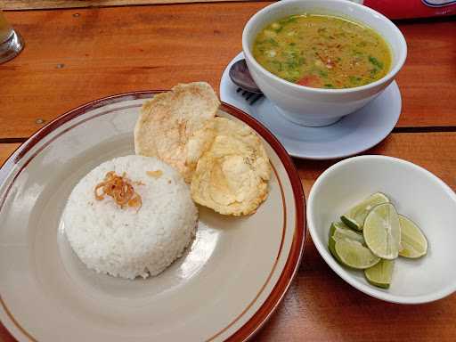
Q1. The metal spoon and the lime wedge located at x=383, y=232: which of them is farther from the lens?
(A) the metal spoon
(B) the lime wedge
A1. A

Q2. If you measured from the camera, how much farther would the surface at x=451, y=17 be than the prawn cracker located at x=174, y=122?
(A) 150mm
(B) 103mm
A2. A

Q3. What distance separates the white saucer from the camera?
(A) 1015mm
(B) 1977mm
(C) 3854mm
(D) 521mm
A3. D

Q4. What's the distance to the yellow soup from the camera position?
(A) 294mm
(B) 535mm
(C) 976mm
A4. B

